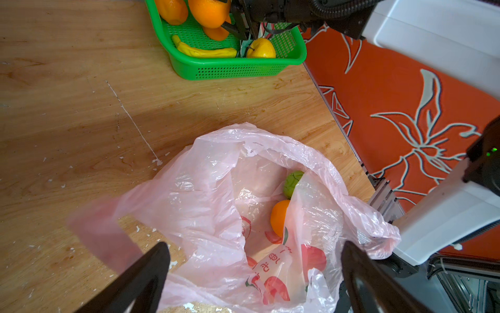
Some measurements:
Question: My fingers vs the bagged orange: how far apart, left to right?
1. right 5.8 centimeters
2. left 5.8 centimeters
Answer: 1

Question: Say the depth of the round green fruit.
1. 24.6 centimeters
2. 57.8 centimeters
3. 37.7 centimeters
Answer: 3

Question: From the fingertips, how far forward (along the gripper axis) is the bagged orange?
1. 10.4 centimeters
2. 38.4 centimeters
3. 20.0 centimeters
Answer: 3

